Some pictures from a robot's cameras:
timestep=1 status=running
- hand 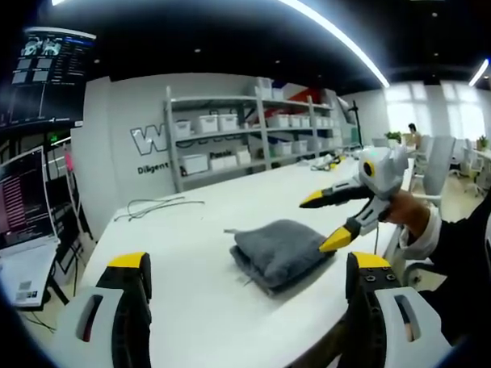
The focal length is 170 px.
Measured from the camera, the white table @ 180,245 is 0.5 m away.
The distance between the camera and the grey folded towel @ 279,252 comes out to 0.3 m.
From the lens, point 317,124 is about 4.3 m away.
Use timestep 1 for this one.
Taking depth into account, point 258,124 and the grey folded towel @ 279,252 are 3.8 m apart.
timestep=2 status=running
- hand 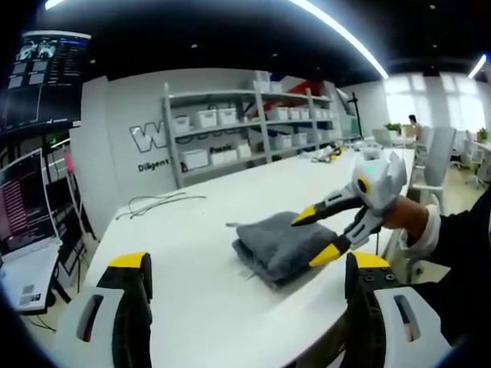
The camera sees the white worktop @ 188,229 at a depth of 0.6 m.
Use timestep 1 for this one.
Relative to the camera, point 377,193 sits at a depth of 0.2 m.
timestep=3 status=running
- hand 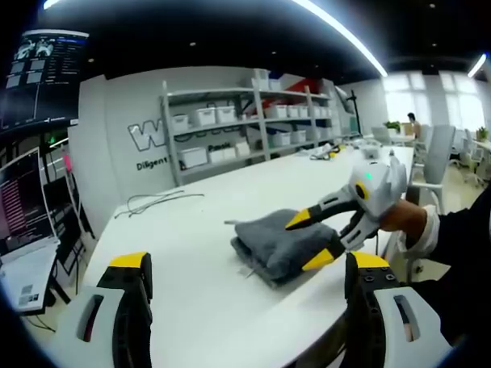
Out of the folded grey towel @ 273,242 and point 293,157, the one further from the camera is point 293,157.
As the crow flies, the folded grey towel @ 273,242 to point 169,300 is 0.2 m.
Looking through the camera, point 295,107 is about 3.8 m away.
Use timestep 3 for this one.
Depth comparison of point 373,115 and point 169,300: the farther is point 373,115.
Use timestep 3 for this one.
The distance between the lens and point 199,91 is 2.4 m.
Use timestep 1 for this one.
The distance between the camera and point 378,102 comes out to 4.2 m.
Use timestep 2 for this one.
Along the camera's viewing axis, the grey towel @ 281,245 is 0.3 m out.
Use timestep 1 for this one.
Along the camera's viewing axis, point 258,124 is 3.8 m out.
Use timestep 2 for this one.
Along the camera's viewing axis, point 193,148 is 3.2 m out.
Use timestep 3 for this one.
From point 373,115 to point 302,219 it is 6.7 m.
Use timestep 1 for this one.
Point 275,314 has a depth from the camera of 0.2 m.
